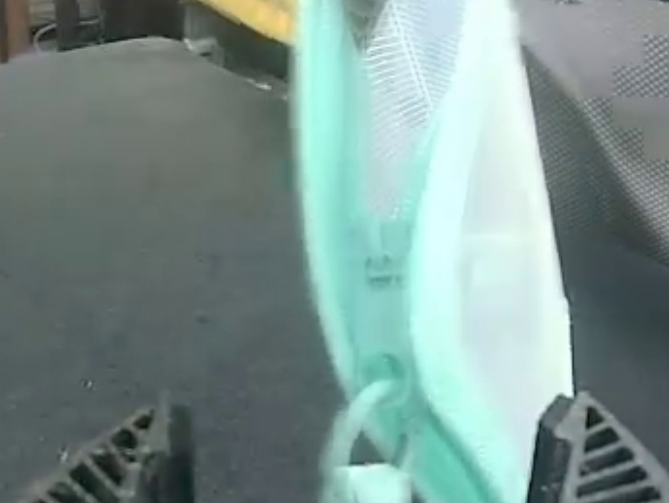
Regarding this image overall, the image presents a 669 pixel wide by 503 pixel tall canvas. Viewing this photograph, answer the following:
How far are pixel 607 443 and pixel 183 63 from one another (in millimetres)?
693

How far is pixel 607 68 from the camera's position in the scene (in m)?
0.527

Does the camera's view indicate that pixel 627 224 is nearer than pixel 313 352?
No

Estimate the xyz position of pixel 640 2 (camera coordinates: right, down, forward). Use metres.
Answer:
(0.158, -0.128, 0.484)

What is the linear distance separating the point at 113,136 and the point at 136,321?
0.749 feet

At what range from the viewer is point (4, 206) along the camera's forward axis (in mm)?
508

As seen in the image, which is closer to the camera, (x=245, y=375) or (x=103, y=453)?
(x=103, y=453)

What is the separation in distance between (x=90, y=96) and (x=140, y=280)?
270 mm

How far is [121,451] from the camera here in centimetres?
11.7

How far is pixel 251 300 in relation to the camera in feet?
1.497

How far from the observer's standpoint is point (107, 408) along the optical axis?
14.41 inches

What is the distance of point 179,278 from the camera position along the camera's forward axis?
1.525ft

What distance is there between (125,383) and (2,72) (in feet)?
1.349

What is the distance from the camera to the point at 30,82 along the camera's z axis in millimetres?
686

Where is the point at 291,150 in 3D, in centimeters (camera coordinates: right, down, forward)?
(-3.1, -7.2, 63.0)

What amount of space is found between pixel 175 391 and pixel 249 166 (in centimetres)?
24.7

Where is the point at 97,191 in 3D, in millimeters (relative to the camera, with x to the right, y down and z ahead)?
(-147, -38, 540)

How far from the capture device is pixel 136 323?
16.68 inches

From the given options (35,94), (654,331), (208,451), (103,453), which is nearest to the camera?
(103,453)

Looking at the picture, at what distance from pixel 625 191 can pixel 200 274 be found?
27.0 centimetres

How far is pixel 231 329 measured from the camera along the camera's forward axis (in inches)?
16.98

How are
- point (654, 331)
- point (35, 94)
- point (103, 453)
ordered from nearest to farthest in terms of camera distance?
point (103, 453)
point (654, 331)
point (35, 94)

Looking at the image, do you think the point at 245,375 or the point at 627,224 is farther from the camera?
the point at 627,224
